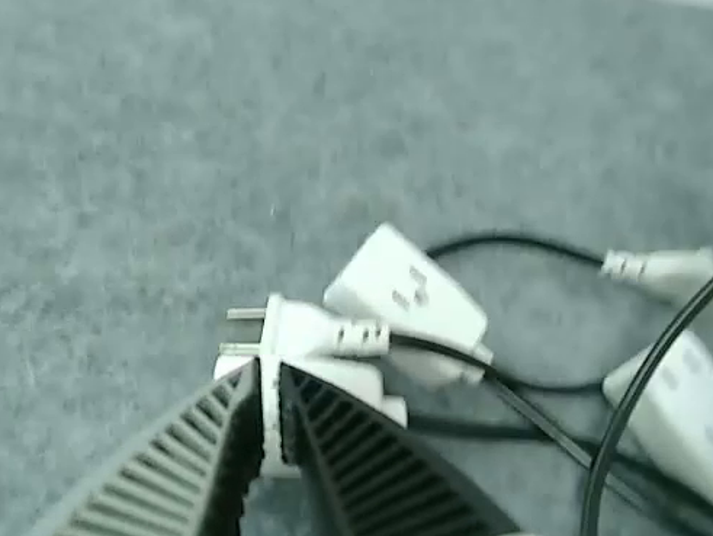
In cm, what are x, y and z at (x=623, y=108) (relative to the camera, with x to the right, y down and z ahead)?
(13.7, -8.2, 34.2)

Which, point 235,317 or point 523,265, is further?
point 523,265

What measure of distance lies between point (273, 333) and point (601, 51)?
273mm

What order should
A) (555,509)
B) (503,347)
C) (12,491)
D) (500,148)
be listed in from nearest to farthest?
(12,491)
(555,509)
(503,347)
(500,148)

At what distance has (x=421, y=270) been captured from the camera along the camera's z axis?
216mm

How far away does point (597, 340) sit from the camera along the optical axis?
0.25 m

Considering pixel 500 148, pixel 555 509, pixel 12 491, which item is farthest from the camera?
pixel 500 148

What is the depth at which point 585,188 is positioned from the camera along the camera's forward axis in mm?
299

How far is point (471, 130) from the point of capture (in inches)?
12.01

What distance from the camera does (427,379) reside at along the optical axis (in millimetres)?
218

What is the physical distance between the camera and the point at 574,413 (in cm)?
22.8

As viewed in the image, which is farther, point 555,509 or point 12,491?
point 555,509

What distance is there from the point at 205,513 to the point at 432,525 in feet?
0.10

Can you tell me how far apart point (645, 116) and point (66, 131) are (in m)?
0.28

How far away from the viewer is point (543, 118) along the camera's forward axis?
1.057 ft

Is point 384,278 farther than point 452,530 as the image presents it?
Yes

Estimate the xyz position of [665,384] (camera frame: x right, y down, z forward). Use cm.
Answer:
(9.8, 3.7, 21.4)

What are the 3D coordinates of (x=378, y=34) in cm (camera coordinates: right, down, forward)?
(1.1, -11.9, 33.4)

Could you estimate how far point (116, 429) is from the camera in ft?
0.62

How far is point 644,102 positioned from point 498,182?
0.387ft

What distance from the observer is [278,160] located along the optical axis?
0.27 metres

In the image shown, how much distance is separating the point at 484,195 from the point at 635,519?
0.442ft

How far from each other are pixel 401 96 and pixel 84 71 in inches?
5.51
